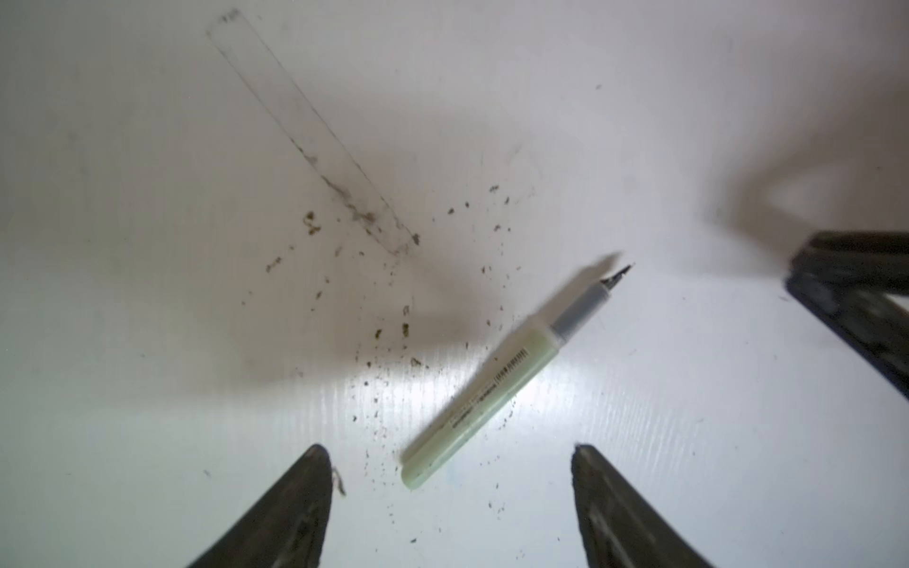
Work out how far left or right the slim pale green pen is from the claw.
1.7 cm right
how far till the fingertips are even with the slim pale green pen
3.8 cm
